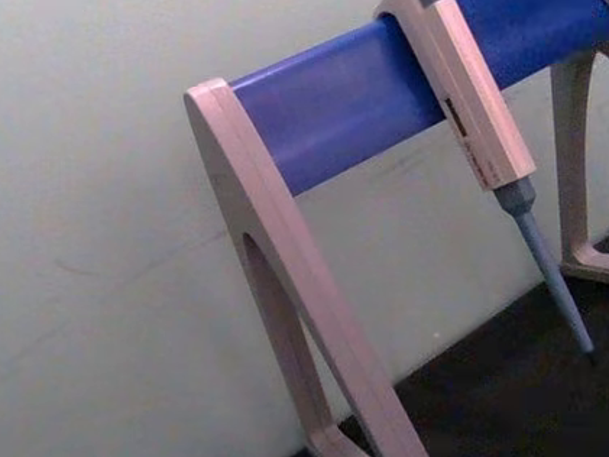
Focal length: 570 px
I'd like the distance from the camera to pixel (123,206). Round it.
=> approximately 14 inches
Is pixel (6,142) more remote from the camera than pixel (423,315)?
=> no
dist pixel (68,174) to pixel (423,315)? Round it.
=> approximately 11 inches
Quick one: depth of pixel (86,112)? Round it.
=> approximately 13 inches
